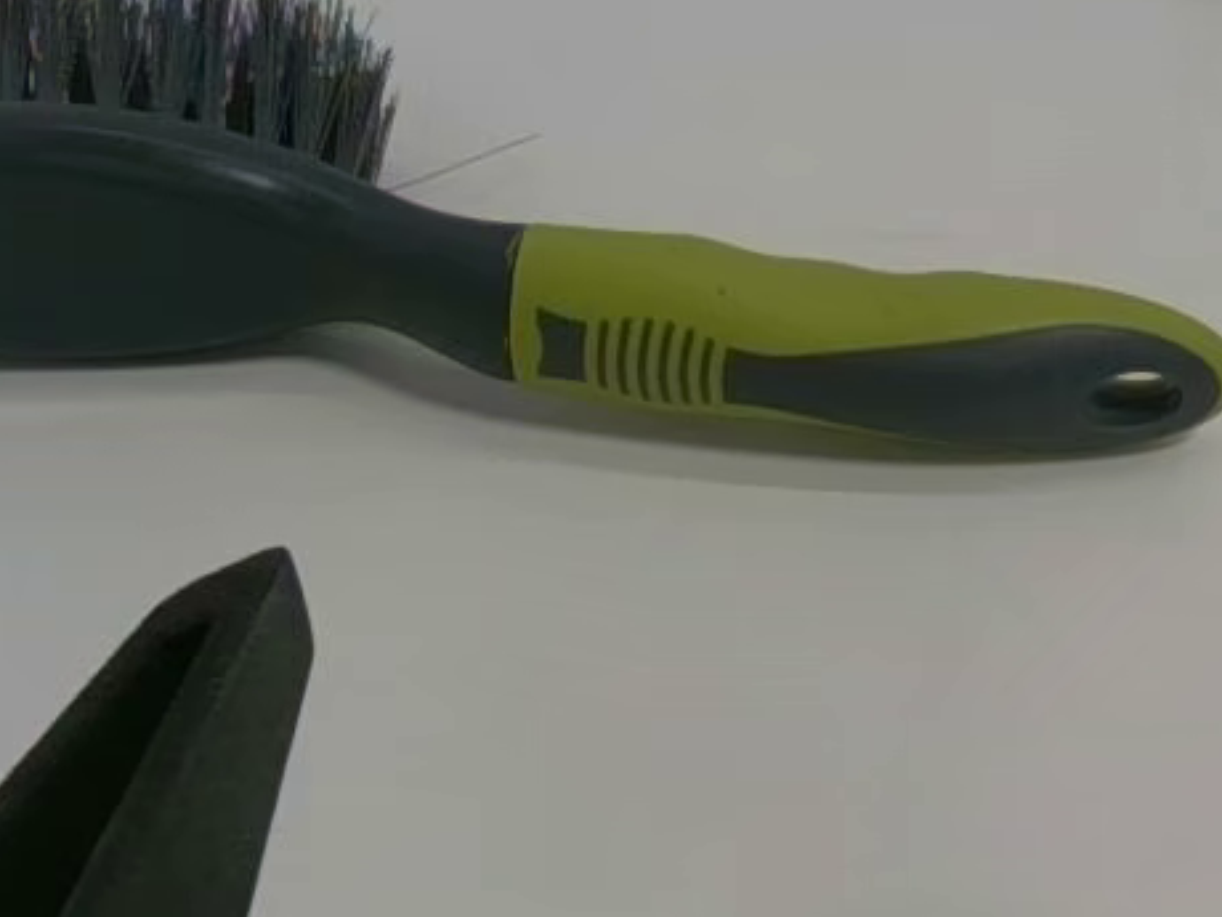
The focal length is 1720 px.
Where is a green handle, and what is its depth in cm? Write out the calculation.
Location: (968, 360)
Opposite edges: (862, 429), (881, 271)
Apparent size = sqrt((881 - 862)**2 + (429 - 271)**2) = 159 px
Physical size ~ 2.6 cm
Distance = focal length * physical size / apparent size = 1720 * 2.6 / 159 = 28.1 cm
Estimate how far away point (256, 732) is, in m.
0.109
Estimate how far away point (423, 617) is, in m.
0.255
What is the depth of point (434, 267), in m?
0.269
